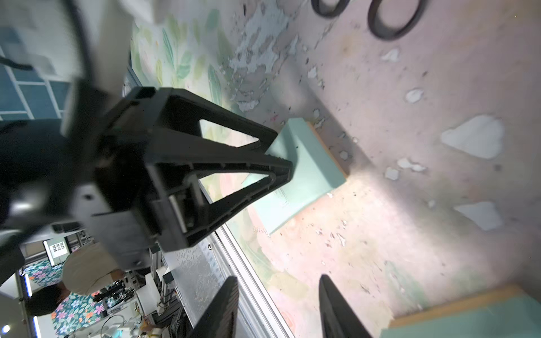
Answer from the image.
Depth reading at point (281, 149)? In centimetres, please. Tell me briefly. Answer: Roughly 13.0 cm from the viewpoint.
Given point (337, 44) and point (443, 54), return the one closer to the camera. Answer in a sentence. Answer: Pretty sure it's point (443, 54).
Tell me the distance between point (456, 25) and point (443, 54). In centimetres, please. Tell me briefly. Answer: 1.0 cm
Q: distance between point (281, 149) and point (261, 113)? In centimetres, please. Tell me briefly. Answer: Best guess: 6.0 cm.
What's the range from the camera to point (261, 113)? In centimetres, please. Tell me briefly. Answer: 17.5 cm or so.
